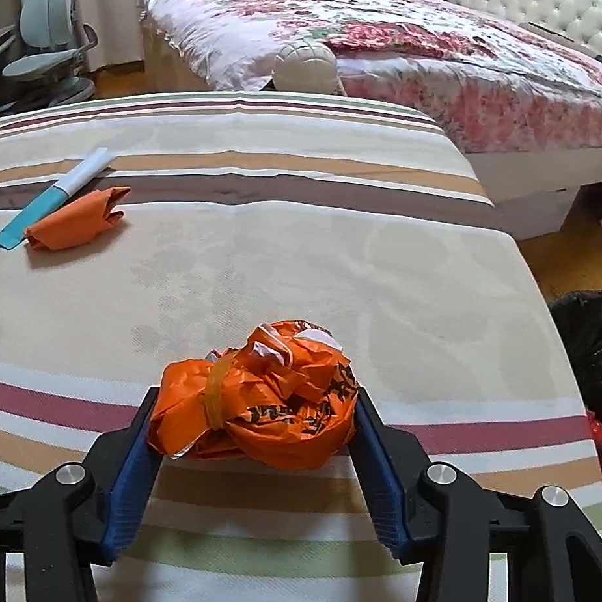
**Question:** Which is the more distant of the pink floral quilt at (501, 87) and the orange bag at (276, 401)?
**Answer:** pink floral quilt

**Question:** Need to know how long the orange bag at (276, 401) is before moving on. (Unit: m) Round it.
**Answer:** 0.05

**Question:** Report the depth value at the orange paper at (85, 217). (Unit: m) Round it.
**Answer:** 0.19

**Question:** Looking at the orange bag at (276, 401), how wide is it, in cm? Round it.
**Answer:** 3

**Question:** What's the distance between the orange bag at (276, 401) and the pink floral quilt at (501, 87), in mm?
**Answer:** 882

